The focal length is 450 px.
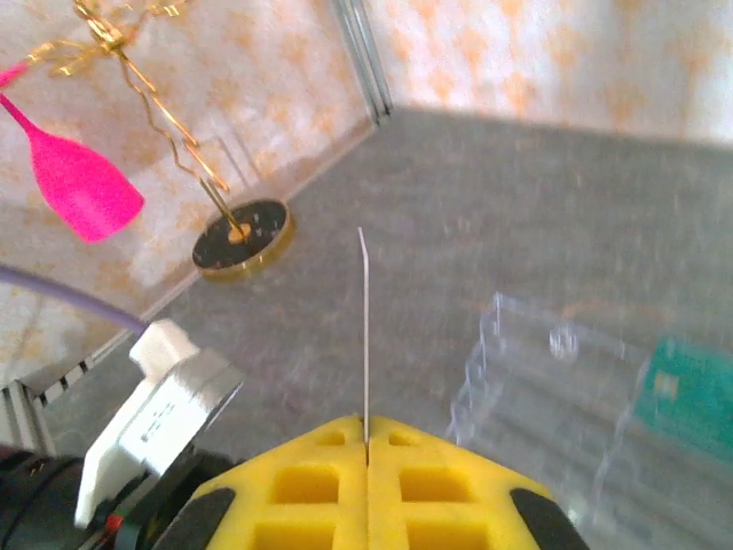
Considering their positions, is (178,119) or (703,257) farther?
(178,119)

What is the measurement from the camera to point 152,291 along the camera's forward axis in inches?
27.35

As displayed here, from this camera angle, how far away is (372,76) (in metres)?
0.81

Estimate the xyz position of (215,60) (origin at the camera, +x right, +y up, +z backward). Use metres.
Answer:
(-0.225, 0.306, -0.644)

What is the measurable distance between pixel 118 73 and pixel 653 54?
25.16 inches

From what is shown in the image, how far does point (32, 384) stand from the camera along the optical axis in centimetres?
61.9

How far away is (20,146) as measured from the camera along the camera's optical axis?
20.76 inches

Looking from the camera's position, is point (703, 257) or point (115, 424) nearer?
point (115, 424)

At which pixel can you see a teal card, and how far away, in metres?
(693, 395), 0.231 metres

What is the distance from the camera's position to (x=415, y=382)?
1.330 feet

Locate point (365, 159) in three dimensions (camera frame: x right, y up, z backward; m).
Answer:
(-0.008, 0.176, -0.710)

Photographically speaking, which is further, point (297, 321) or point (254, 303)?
point (254, 303)

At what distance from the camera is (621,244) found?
1.432 ft

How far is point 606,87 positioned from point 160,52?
22.69 inches

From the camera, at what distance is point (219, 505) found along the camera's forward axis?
0.06 metres

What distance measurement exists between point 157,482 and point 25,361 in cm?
54.8

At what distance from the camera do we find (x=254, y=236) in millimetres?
620

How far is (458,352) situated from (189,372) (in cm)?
28.0
